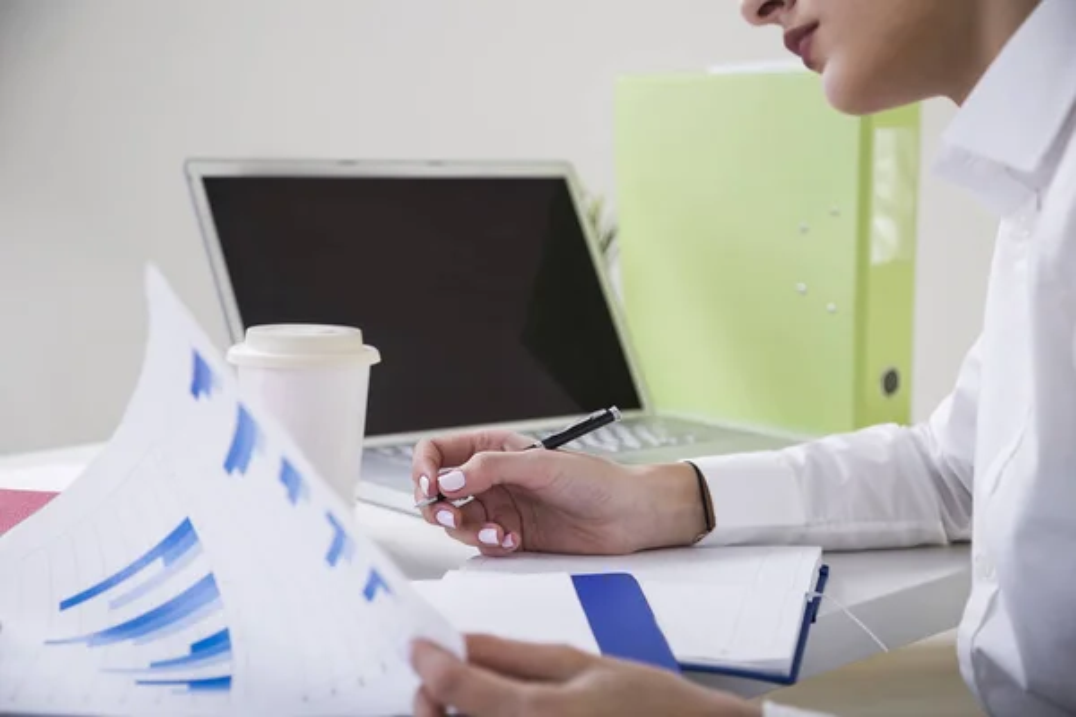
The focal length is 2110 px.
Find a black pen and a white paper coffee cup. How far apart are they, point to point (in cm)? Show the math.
Black pen: at (560, 438), depth ≈ 124.9 cm
White paper coffee cup: at (312, 391), depth ≈ 117.2 cm
Gap across the image ≈ 14.1 cm
Depth gap = 124.9 - 117.2 = 7.7 cm
Distance = √(gap across the image² + depth gap²) = √(14.1² + 7.7²) = 16.1 cm
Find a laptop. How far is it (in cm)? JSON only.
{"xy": [445, 300], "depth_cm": 152.9}
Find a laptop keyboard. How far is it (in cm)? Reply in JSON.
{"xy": [601, 440], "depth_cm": 148.2}
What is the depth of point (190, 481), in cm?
98.7
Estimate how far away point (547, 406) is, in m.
1.559
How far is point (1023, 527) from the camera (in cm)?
104.4
